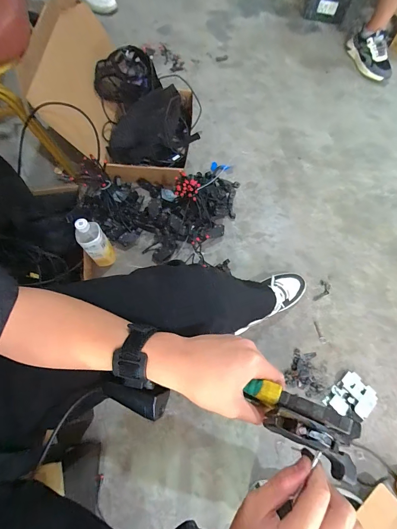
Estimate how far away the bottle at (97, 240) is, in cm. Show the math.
Edge pixels: (78, 219), (110, 266)
Real span ~ 15.0 cm
Apparent span = sqrt((110 - 78)**2 + (266 - 219)**2) = 57 px
Focal length ~ 300 px
Distance from the camera = focal length * real span / apparent span = 300 * 15.0 / 57 = 78.9 cm
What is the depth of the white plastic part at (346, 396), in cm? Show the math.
Edge pixels: (332, 385), (371, 412)
Real span ~ 12.4 cm
Apparent span = sqrt((371 - 332)**2 + (412 - 385)**2) = 47 px
Distance from the camera = focal length * real span / apparent span = 300 * 12.4 / 47 = 79.1 cm
